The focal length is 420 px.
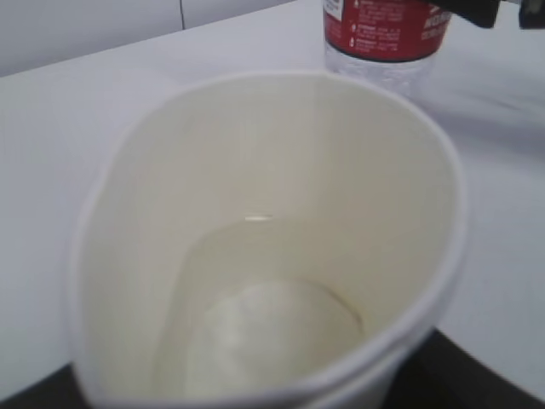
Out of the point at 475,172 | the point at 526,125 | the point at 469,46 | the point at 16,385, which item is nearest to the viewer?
the point at 16,385

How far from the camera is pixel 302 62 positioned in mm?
353

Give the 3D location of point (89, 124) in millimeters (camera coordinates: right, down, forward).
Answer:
(-116, -42, 267)

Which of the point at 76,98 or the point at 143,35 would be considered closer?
the point at 76,98

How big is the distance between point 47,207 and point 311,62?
0.236 metres

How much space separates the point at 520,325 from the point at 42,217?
210 millimetres

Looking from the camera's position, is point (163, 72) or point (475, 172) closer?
point (475, 172)

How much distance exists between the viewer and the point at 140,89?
307mm

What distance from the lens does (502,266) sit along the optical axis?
18.1 centimetres

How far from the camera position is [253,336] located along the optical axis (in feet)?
0.475

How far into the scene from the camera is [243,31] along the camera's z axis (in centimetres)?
40.7

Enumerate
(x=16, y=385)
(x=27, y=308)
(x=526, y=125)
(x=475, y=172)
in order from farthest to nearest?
(x=526, y=125) > (x=475, y=172) > (x=27, y=308) > (x=16, y=385)

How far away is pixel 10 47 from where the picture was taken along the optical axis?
321 mm

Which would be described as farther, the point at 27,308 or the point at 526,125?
the point at 526,125

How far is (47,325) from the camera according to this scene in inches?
6.09

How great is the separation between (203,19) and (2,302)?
34.8cm

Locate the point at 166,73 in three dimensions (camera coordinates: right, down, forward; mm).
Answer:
(-83, -91, 329)

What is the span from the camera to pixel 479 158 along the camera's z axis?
9.70 inches

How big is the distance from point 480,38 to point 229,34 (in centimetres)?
23.8

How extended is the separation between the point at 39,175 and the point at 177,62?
0.532ft

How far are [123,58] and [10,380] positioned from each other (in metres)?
0.275

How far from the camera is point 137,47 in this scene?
36.8cm

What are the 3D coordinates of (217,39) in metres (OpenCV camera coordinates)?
(-0.051, -0.140, 0.389)
